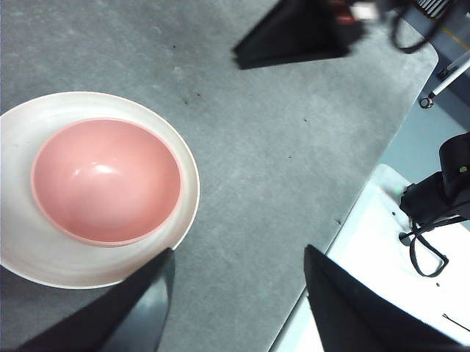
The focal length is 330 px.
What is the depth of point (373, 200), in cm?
47.2
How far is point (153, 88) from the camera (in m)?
0.42
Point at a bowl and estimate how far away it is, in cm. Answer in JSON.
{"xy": [106, 177], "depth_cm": 33.7}
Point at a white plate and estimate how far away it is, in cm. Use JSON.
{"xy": [38, 252], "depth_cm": 25.2}
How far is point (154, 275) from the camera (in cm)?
9.9
